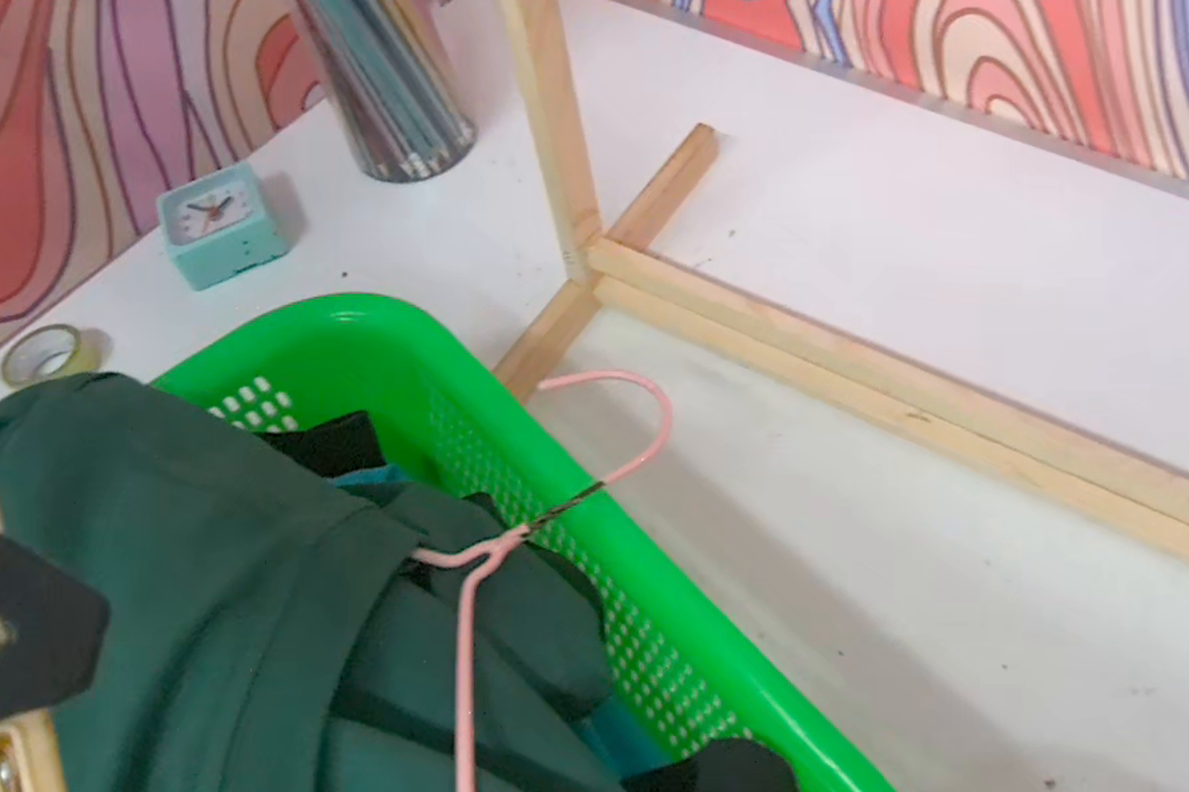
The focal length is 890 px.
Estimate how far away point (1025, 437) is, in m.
0.418
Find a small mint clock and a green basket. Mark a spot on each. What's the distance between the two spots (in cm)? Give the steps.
Small mint clock: at (221, 232), depth ≈ 53.6 cm
Green basket: at (318, 360), depth ≈ 41.3 cm
Offset in the image plane ≈ 13.5 cm
Depth offset = 53.6 - 41.3 = 12.3 cm
Total distance = √(offset in the image plane² + depth offset²) = √(13.5² + 12.3²) = 18.3 cm
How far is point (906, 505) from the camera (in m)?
0.440
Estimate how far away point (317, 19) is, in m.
0.515
